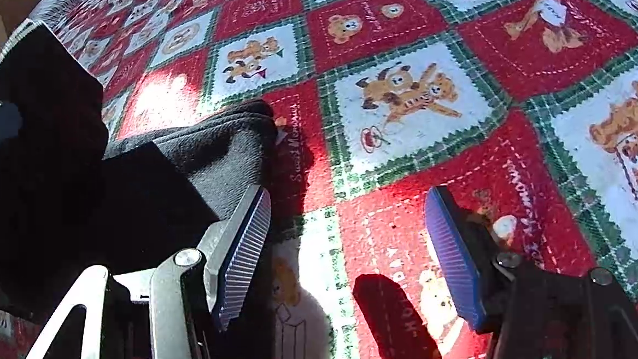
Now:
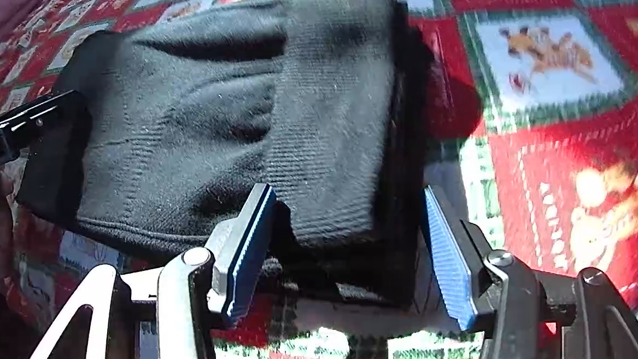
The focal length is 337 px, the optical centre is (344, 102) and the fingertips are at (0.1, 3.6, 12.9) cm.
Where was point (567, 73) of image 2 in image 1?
[425, 113]
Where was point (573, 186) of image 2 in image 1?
[422, 245]
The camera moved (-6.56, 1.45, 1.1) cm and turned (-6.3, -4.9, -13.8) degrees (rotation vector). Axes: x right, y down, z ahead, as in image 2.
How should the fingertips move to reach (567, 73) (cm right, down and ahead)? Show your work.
Match in image 1: (425, 113)
Lens distortion: too large to triangulate
Depth: about 15.2 cm
Right of the camera: about 11.9 cm
Down from the camera: about -1.5 cm
From the fingertips = (right, down, depth) - fingertips = (11.9, -1.5, 15.2) - (0.1, 3.6, 12.9) = (11.8, -5.1, 2.3) cm
Would closing now pinch that exact spot? no
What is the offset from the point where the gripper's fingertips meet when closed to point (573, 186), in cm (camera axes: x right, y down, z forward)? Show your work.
Match in image 1: (422, 245)
Lens distortion: too large to triangulate
Depth: about 11.2 cm
Right of the camera: about 9.4 cm
Down from the camera: about 3.4 cm
From the fingertips = (right, down, depth) - fingertips = (9.4, 3.4, 11.2) - (0.1, 3.6, 12.9) = (9.3, -0.2, -1.7) cm
Would closing now pinch that exact spot? no
